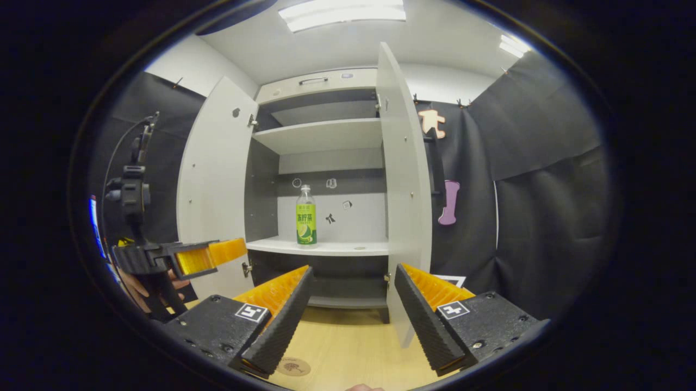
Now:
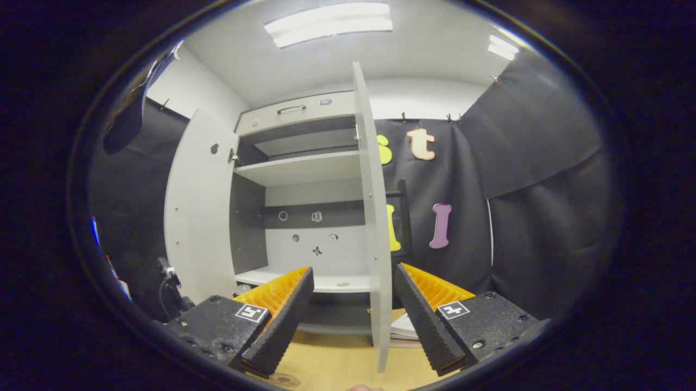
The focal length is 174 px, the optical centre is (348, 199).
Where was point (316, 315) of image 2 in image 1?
[327, 286]
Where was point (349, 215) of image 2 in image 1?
[364, 183]
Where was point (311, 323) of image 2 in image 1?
[321, 296]
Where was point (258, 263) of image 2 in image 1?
[268, 232]
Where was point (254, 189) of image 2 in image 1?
[270, 156]
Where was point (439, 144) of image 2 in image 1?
[449, 125]
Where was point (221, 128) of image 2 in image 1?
[242, 96]
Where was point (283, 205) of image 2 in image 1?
[297, 172]
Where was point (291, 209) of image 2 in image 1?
[305, 176]
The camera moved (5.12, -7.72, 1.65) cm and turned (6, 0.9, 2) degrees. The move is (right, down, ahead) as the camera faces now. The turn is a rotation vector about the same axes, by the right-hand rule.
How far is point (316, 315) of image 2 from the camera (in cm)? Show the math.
In image 1: (327, 286)
Lens distortion: too large to triangulate
Estimated depth ≈ 59.6 cm
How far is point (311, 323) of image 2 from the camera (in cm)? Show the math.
In image 1: (321, 296)
Lens distortion: too large to triangulate
Estimated depth ≈ 51.8 cm
